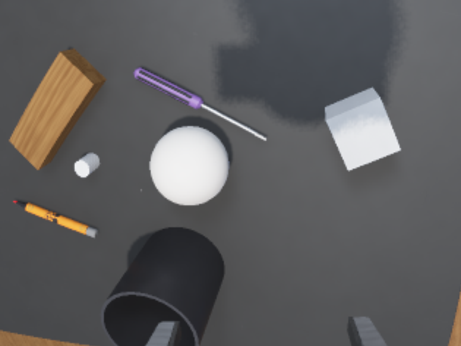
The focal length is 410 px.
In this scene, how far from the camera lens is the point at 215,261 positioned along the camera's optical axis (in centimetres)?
39.5

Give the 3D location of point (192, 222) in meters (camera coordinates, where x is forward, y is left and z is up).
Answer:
(0.404, 0.038, -0.049)

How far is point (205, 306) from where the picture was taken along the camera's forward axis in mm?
346

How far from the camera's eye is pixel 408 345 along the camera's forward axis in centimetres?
41.2

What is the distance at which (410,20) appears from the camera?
11.52 inches

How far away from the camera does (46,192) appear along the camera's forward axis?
43.0 cm

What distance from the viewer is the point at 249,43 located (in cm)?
32.8

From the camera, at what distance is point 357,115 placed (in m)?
0.288

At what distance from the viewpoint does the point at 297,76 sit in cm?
33.0

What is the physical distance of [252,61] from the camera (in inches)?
13.11

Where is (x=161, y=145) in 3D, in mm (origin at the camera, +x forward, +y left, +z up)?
(323, 55, 22)
